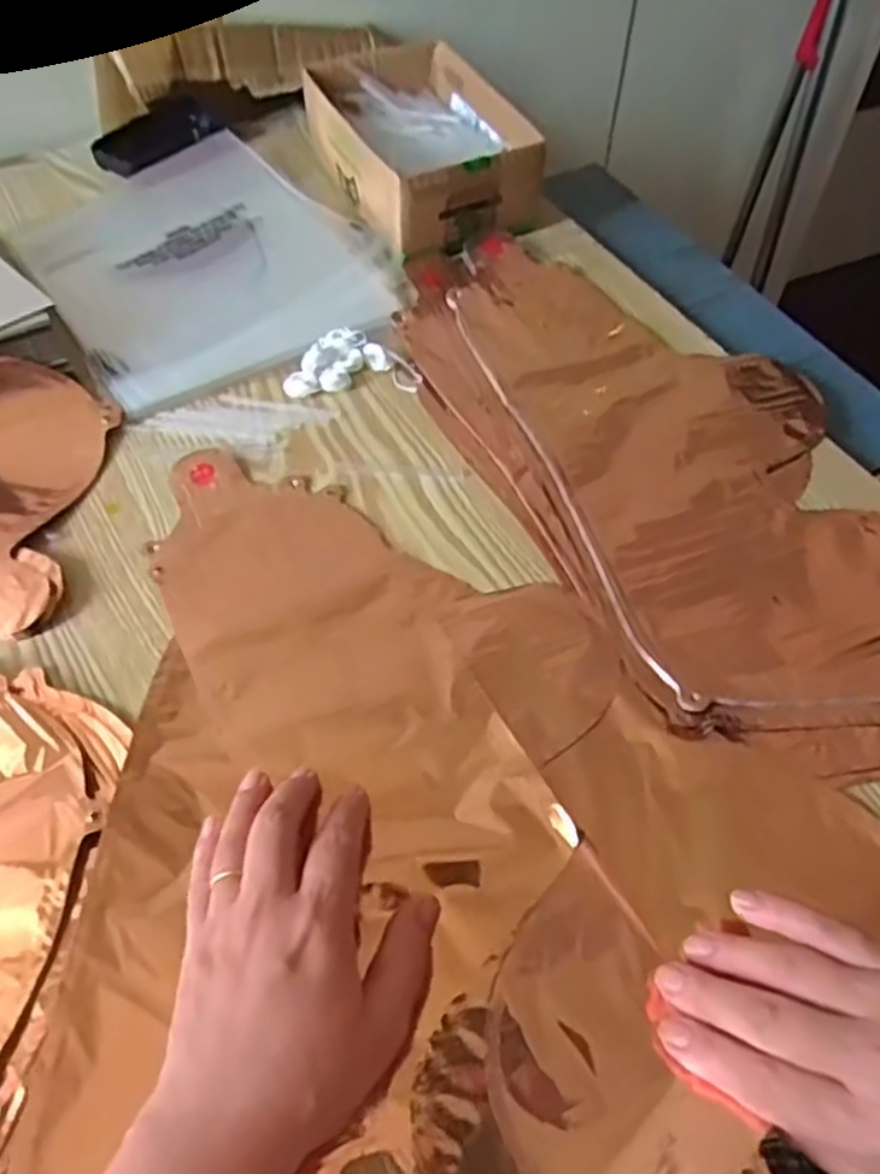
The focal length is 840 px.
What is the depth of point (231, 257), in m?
0.613
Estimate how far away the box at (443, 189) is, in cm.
67.9
